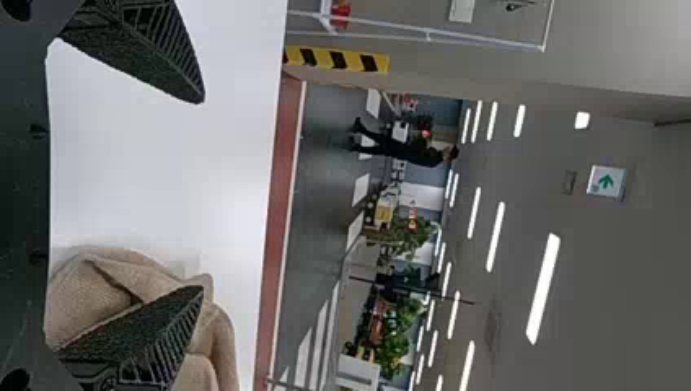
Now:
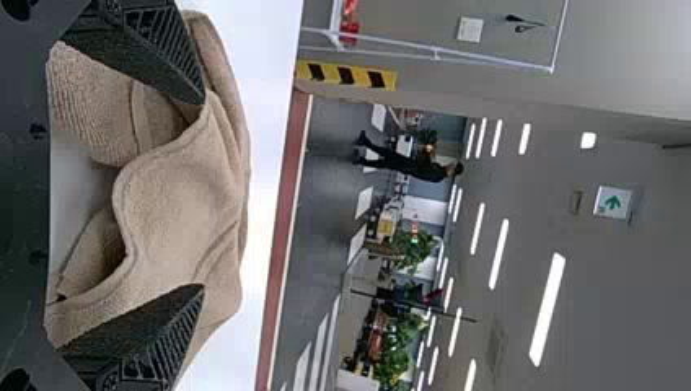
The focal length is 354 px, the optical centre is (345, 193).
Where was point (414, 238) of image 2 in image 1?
[412, 224]
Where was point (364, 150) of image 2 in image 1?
[359, 137]
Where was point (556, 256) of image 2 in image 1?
[551, 236]
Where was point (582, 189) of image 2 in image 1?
[576, 170]
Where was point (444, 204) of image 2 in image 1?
[440, 189]
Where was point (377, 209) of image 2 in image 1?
[374, 196]
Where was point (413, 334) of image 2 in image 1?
[412, 319]
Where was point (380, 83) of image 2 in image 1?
[373, 67]
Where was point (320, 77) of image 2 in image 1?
[312, 62]
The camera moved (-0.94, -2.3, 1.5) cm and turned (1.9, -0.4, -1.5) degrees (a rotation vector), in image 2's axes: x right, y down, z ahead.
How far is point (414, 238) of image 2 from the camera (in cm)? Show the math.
In image 1: (412, 224)
Lens distortion: small
Without the rotation = (412, 224) rotated by (-1.9, 0.4, 1.5) degrees = (414, 238)
Disparity in x = 414 − 414 = 0 px, too small to triangulate
Depth by eye ≈ 958.8 cm
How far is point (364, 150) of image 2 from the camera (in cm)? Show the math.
In image 1: (359, 137)
Lens distortion: small
Without the rotation = (359, 137) rotated by (-1.9, 0.4, 1.5) degrees = (363, 149)
Disparity in x = 363 − 364 = -1 px, too small to triangulate
Depth by eye ≈ 629.9 cm
